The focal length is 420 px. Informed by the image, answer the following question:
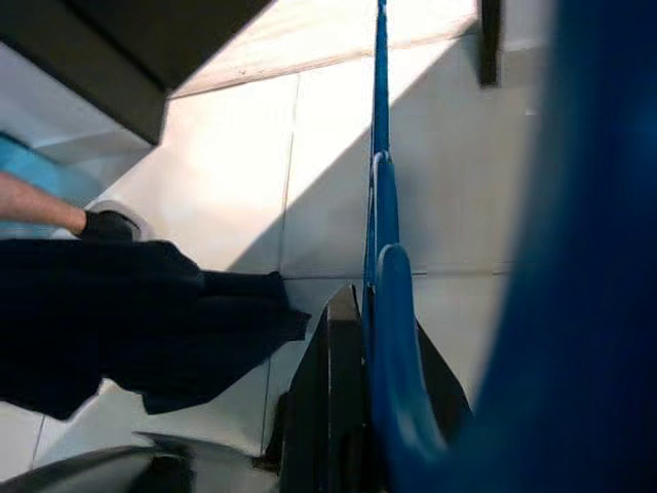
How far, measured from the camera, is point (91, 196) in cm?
102.7

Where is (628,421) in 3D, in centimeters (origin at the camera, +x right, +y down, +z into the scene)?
(7.0, 4.3, 9.6)

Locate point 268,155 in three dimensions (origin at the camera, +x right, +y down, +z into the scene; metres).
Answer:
(-0.123, -0.170, 0.855)

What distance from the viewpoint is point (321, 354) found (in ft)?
0.254

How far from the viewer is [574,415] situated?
3.98 inches

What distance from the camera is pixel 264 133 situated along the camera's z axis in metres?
0.879

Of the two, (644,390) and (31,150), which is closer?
(644,390)

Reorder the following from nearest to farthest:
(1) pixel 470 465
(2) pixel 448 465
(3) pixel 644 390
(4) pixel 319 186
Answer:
1. (2) pixel 448 465
2. (3) pixel 644 390
3. (1) pixel 470 465
4. (4) pixel 319 186

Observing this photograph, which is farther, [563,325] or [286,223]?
[286,223]

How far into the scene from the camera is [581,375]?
0.360 feet

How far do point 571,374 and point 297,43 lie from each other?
93.3cm

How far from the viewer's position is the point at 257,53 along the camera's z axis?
94.0 centimetres

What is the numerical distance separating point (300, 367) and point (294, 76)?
2.937ft

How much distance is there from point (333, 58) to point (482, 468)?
2.800ft

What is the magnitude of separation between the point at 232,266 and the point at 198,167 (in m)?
0.253

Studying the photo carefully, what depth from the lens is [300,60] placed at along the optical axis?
90.0 centimetres

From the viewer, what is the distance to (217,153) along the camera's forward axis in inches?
35.61
